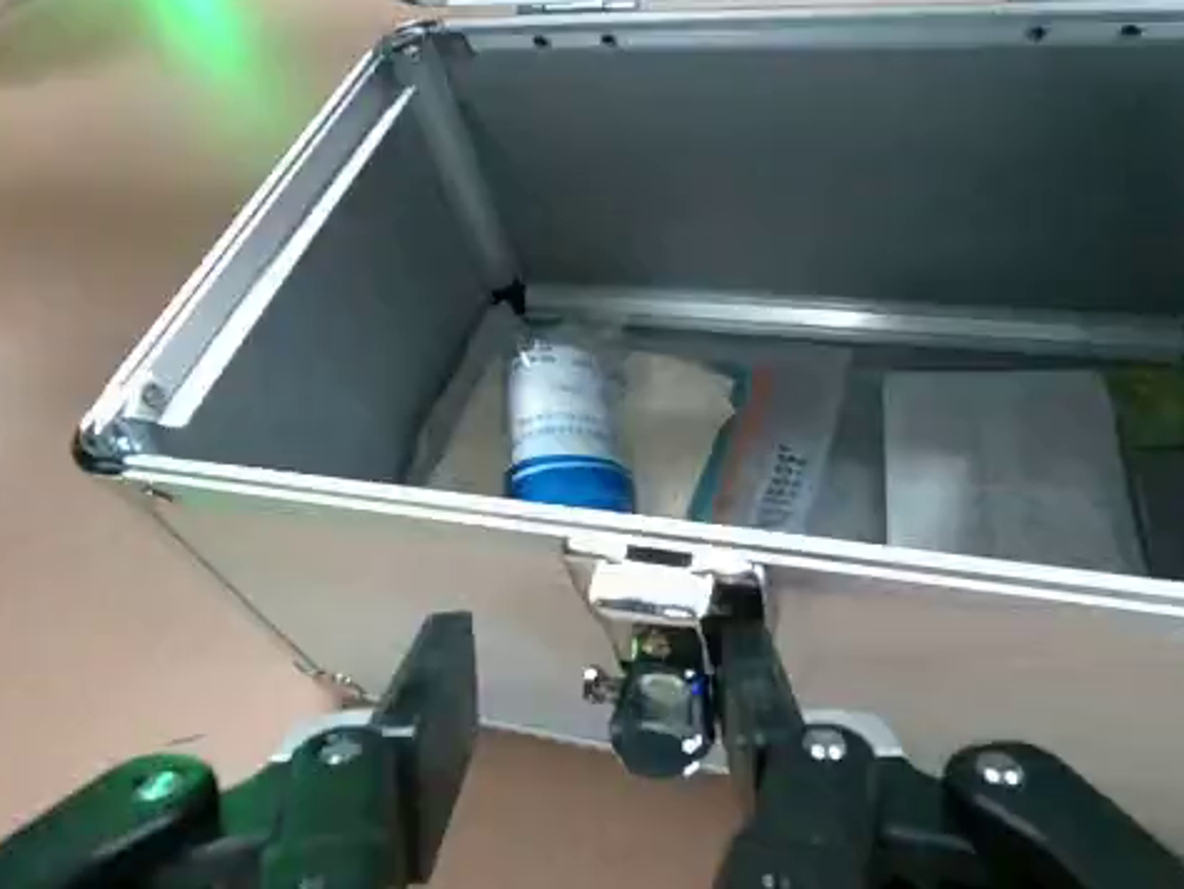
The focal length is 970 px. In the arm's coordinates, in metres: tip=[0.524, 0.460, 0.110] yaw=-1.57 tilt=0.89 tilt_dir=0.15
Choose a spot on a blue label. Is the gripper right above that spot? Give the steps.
Blue label: at (570, 423)
Spot straight below the gripper: (610, 673)
Error right in the picture ≈ -0.026 m
Error up in the picture ≈ 0.094 m
Picture right, in the arm's axes = (cos(yaw), sin(yaw)) = (cos(-1.57), sin(-1.57)) = (0.001, -1.000)
Picture up, in the arm's axes = (-sin(yaw), cos(yaw)) = (1.000, 0.001)
Move = error right × picture right + error up × picture up = -0.026 × (0.001, -1.000) + 0.094 × (1.000, 0.001) = (0.094, 0.026) m
Goal = tip + move = (0.524, 0.460) + (0.094, 0.026) = (0.618, 0.486) m
Distance to move = √(0.094² + 0.026²) = 0.098 m
Lined up (within 0.02 m)? 0.098 ≥ 0.02, so no
